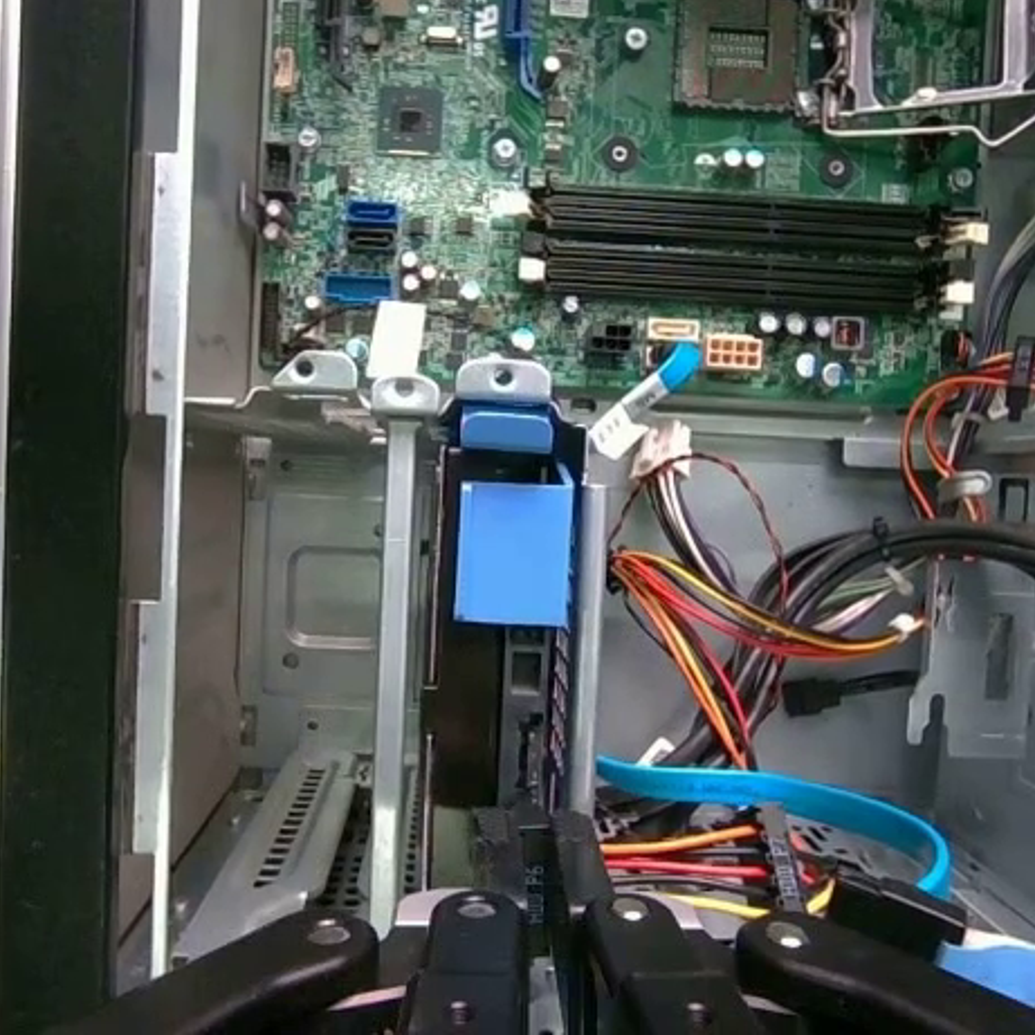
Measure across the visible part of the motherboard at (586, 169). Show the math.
Actual size ≈ 24.4 cm
Endpoints: (263, 155), (976, 188)
Size in the image = √((976 − 263)² + (188 − 155)²) = 714 px
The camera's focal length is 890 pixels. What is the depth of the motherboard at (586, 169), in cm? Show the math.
Depth = focal length × actual size ÷ size in the image = 890 × 24.4 ÷ 714 = 30.4 cm
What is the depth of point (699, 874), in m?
0.165
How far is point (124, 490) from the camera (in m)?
0.148
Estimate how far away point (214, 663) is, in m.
0.276
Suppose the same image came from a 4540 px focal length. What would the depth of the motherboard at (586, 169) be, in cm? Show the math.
Depth = focal length × actual size ÷ size in the image = 4540 × 24.4 ÷ 714 = 155.1 cm
